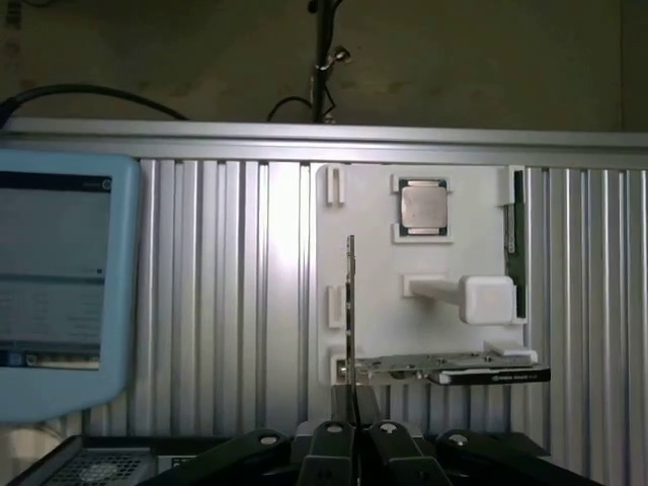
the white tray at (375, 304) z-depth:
375 millimetres
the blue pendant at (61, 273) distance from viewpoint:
336 millimetres
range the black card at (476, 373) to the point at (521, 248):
127 millimetres
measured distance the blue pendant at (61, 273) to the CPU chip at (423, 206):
323 millimetres
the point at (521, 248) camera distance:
360 millimetres
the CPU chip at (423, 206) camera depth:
368 millimetres
